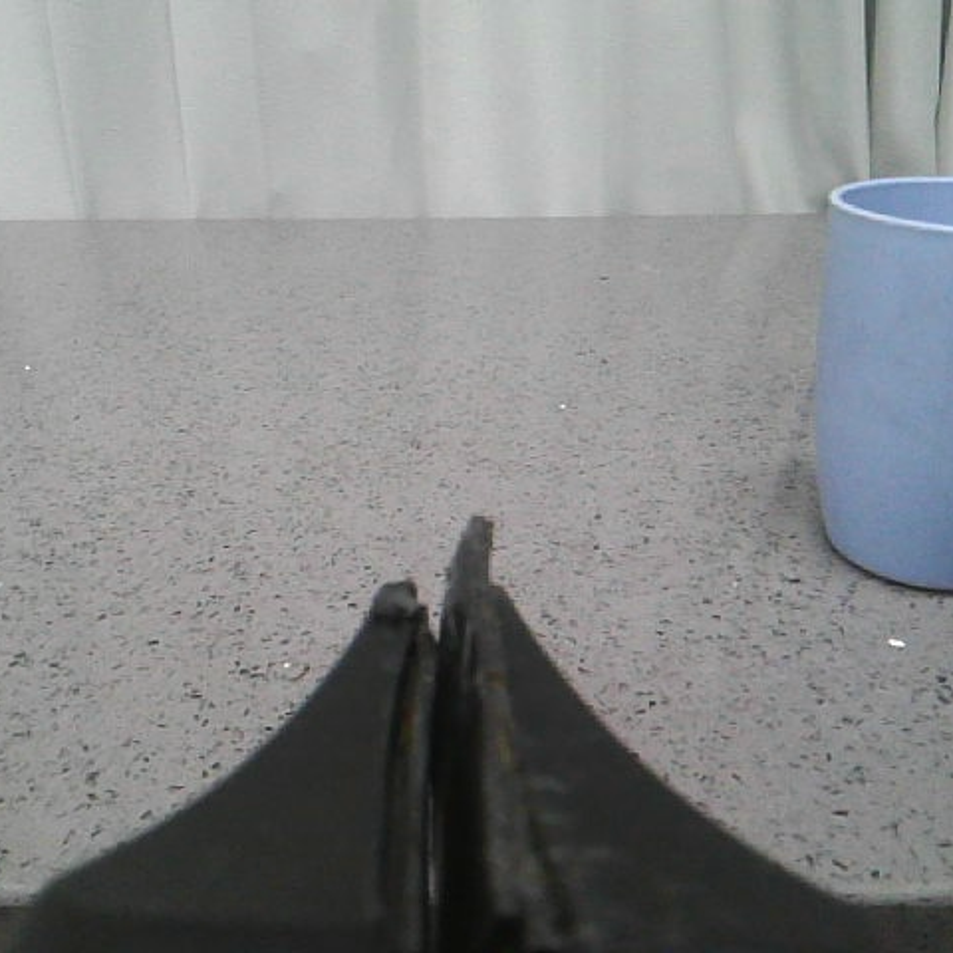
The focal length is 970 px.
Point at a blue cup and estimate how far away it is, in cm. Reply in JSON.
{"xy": [948, 380], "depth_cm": 24.7}
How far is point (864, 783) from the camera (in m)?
0.213
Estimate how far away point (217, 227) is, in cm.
74.7
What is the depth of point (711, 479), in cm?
34.8
